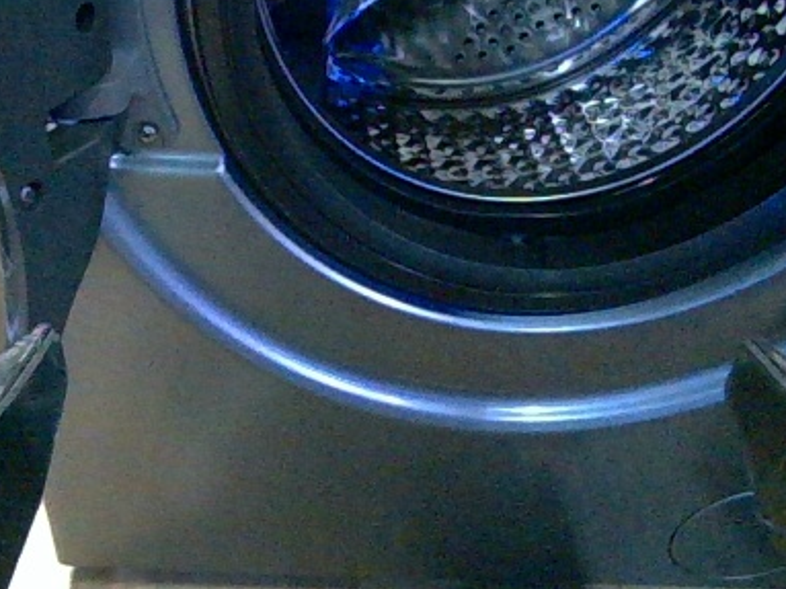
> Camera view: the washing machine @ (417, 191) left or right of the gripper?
Easy: right.
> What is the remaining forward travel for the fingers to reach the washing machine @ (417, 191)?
Estimated 36.3 centimeters.
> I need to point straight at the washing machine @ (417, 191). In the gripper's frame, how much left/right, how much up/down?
The gripper should go 5.5 centimeters to the right and 17.6 centimeters down.
